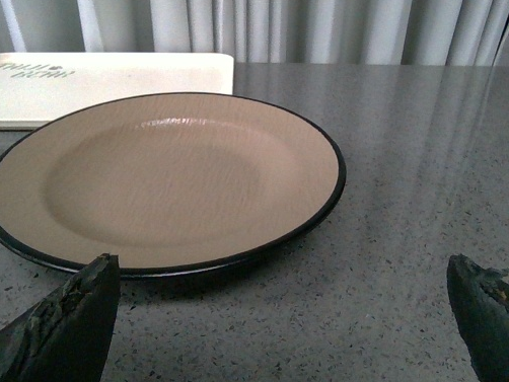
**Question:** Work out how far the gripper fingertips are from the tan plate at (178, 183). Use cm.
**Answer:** 20.2 cm

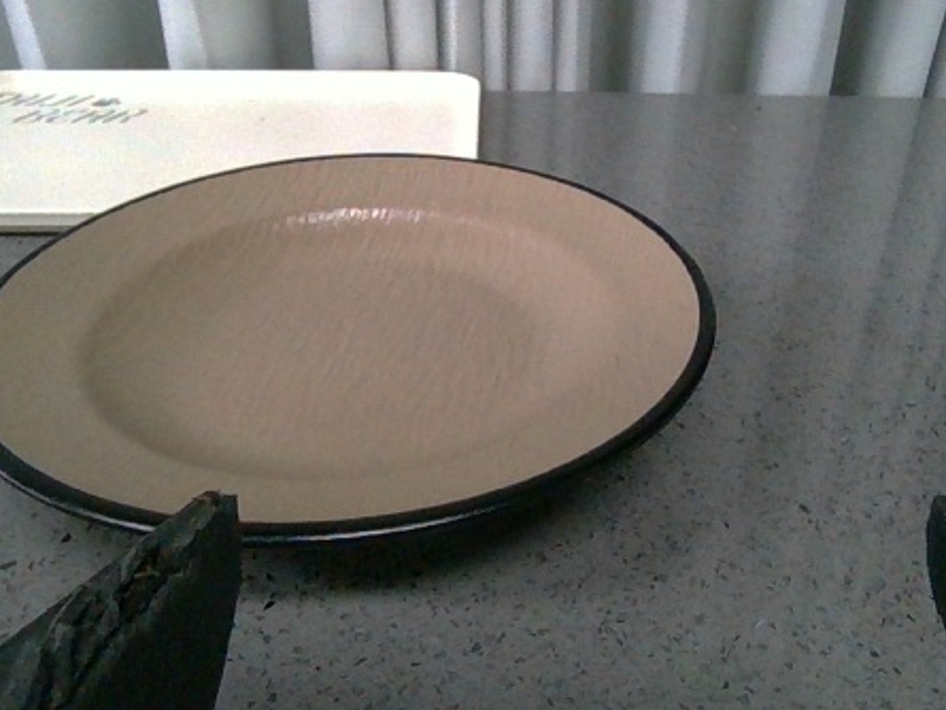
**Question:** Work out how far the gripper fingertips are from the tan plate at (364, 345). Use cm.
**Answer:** 20.2 cm

